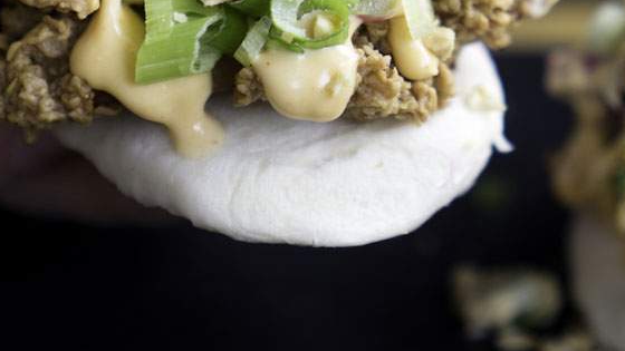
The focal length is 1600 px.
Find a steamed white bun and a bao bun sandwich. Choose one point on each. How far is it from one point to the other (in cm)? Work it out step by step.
Steamed white bun: at (310, 167), depth ≈ 26.9 cm
Bao bun sandwich: at (250, 9), depth ≈ 25.9 cm
Offset in the image plane ≈ 2.8 cm
Depth offset = 26.9 - 25.9 = 1.0 cm
Straight-line distance = √(offset in the image plane² + depth offset²) = √(2.8² + 1.0²) = 3.0 cm
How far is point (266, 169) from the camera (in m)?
0.268
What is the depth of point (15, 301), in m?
0.344
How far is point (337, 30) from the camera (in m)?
0.256
